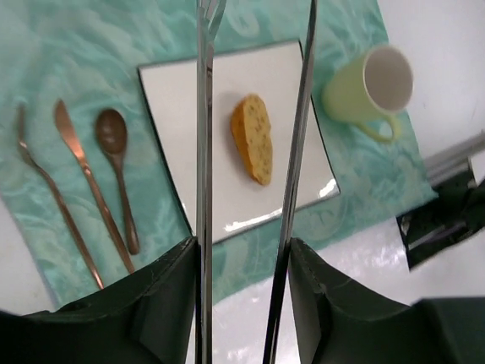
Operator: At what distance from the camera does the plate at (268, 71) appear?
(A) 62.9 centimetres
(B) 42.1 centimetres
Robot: (B)
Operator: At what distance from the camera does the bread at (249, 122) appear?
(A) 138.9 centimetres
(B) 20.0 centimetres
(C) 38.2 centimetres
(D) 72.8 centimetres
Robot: (C)
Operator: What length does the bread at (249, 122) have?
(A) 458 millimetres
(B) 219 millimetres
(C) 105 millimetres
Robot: (C)
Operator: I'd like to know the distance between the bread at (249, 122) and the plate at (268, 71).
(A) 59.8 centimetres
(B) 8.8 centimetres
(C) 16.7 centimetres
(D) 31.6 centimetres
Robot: (B)
